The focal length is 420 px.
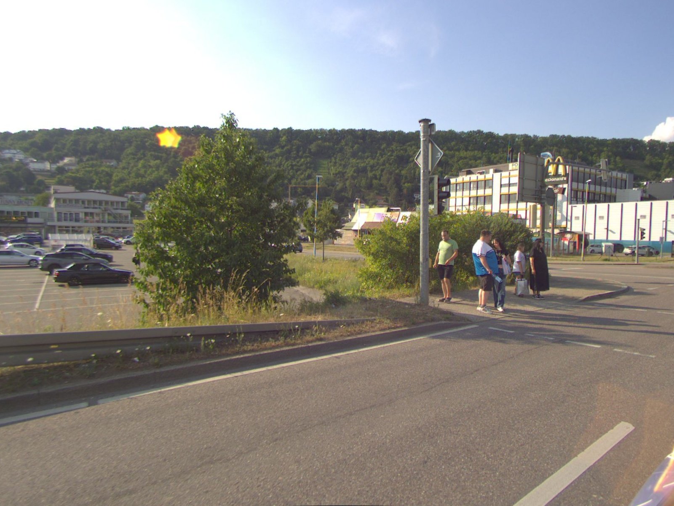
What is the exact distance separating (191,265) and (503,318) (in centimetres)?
683

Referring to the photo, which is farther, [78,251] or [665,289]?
[78,251]

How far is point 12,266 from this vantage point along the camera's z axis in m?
36.6

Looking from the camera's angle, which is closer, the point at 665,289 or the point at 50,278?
the point at 665,289

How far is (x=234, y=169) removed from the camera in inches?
388

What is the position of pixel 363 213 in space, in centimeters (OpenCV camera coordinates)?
(486, -689, 7609)

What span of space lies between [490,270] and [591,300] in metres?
4.34

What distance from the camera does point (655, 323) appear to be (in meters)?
8.16

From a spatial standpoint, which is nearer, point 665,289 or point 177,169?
point 177,169

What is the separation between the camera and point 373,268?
1274 cm

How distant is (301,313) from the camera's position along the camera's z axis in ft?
25.0

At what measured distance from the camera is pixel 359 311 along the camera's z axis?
778cm

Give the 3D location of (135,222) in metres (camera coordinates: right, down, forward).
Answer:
(-4.52, -0.66, 9.46)

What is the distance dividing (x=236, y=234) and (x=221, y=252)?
2.99 ft

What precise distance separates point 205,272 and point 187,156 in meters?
2.48

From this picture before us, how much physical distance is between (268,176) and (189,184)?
1777 mm

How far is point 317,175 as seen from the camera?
40089mm

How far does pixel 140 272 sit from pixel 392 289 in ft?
20.9

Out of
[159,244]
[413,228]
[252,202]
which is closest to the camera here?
[252,202]

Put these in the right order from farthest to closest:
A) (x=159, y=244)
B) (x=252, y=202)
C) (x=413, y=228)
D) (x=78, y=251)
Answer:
1. (x=78, y=251)
2. (x=413, y=228)
3. (x=159, y=244)
4. (x=252, y=202)

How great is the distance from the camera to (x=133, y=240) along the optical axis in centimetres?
968

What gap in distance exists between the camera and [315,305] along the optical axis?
27.7 ft

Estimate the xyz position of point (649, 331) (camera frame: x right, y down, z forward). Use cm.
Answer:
(557, 135, 736)
